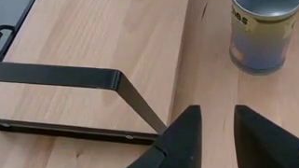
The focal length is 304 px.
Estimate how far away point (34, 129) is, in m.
0.322
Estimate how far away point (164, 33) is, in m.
0.335
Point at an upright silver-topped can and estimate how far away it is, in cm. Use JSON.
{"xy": [266, 16], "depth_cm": 26.8}
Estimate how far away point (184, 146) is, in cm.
7.3
